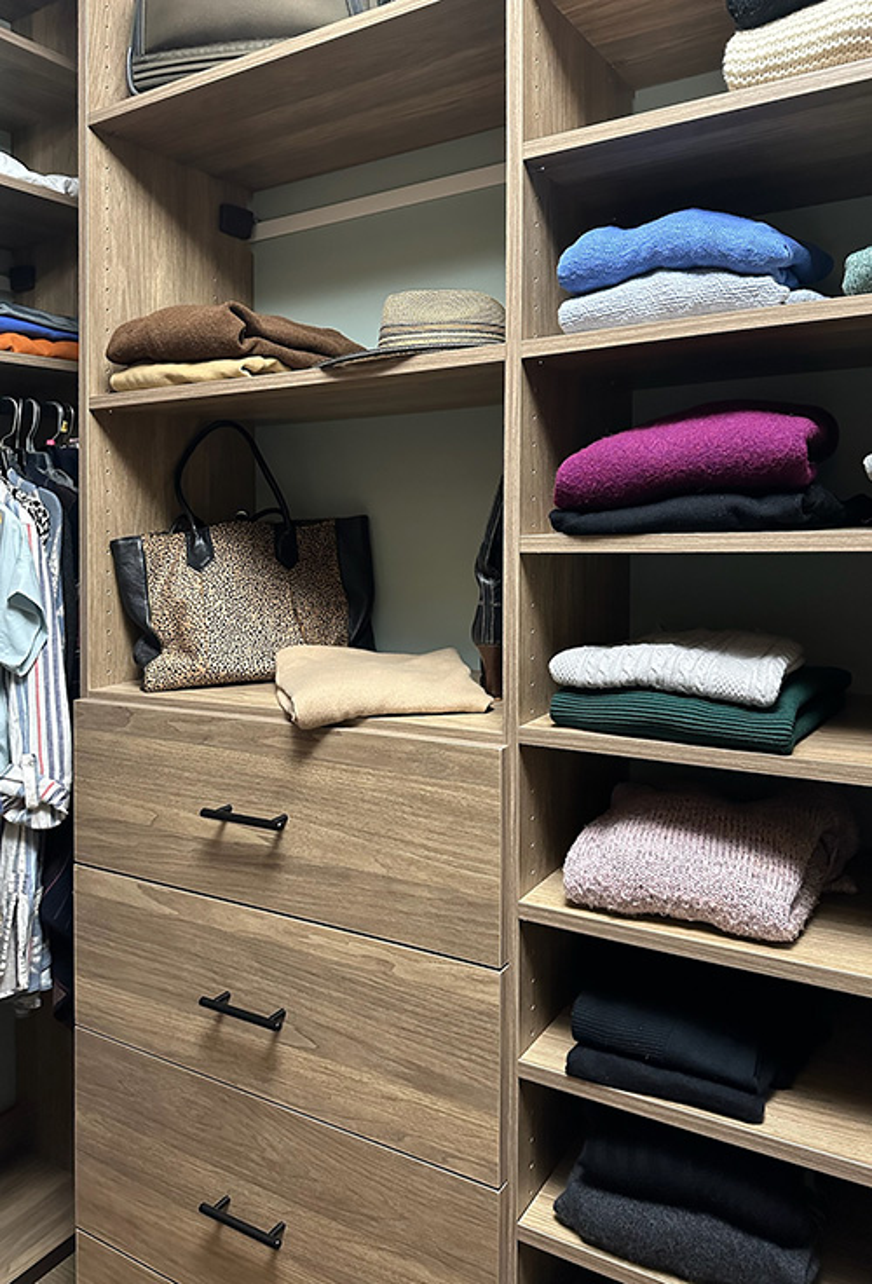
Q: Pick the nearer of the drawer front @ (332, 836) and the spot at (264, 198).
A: the drawer front @ (332, 836)
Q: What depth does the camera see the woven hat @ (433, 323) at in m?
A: 1.73 meters
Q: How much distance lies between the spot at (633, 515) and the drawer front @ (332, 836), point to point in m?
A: 0.59 meters
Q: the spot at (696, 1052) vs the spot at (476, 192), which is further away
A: the spot at (476, 192)
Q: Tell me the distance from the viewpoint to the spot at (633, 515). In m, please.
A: 1.57 meters
